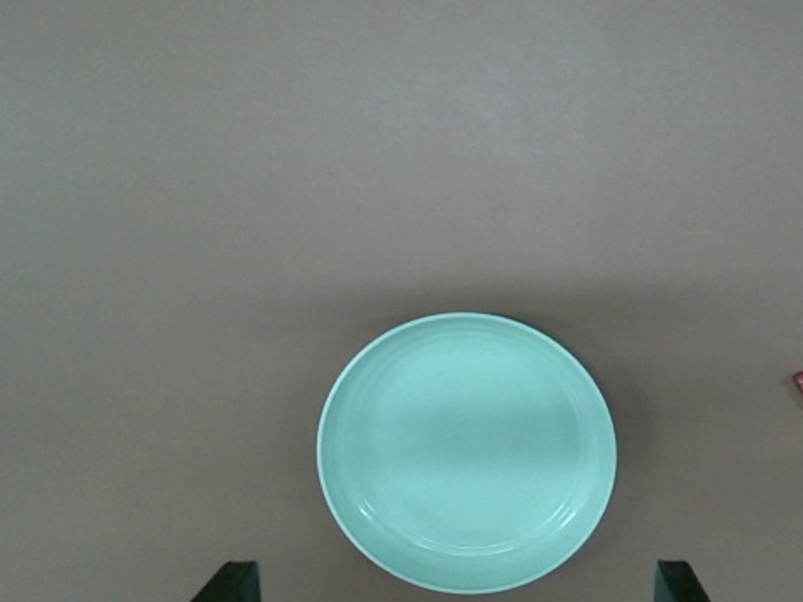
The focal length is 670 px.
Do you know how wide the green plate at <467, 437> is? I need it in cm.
19.6 centimeters.

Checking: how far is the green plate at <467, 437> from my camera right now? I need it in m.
0.462 meters.

